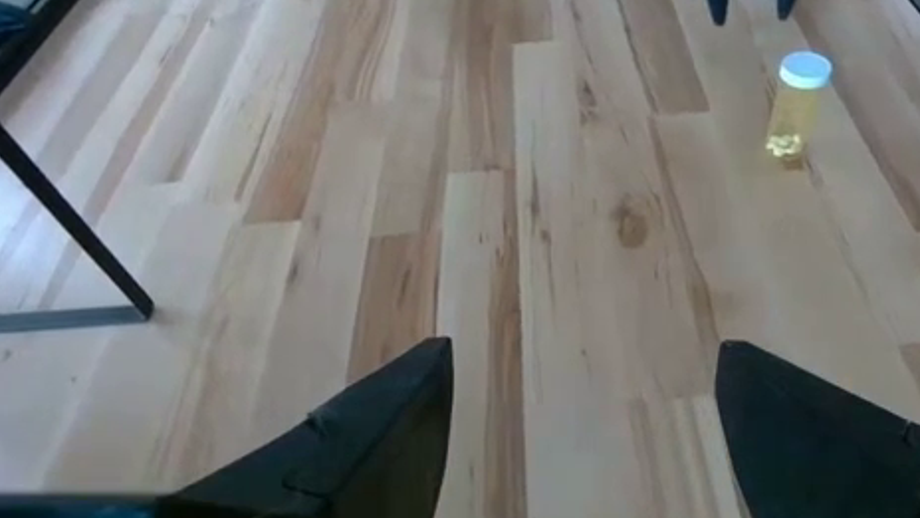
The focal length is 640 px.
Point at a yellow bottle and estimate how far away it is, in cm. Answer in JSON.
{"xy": [805, 68], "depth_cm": 35.7}
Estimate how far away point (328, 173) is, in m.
0.420
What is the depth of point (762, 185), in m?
0.387
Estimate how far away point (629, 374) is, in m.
0.311
